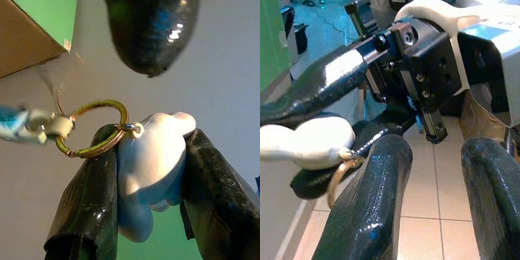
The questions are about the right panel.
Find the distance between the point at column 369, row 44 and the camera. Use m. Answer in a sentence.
The estimated depth of the point at column 369, row 44 from the camera is 0.127 metres.
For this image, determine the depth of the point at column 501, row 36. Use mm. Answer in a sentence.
Seen from the camera, the point at column 501, row 36 lies at a depth of 95 millimetres.
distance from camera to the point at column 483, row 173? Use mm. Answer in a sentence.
Measured from the camera, the point at column 483, row 173 is 75 millimetres away.
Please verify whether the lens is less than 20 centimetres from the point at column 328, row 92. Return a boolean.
True
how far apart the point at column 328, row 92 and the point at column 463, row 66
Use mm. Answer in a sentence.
A straight line from the point at column 328, row 92 to the point at column 463, row 66 would be 69 millimetres long.
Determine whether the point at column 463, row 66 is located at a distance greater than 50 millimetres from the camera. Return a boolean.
True
